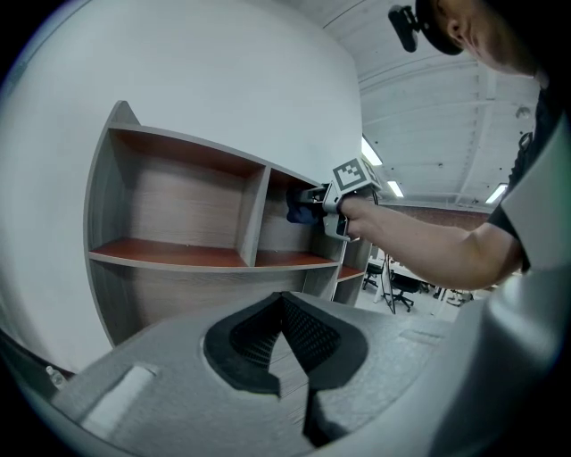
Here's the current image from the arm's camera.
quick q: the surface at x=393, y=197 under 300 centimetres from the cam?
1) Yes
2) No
2)
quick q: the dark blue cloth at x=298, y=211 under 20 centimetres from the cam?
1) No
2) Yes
1)
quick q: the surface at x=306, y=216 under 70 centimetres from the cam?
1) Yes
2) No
1)
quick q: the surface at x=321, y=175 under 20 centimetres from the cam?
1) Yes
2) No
2)
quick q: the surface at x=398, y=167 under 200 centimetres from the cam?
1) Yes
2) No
2)
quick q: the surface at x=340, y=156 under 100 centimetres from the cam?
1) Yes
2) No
1)
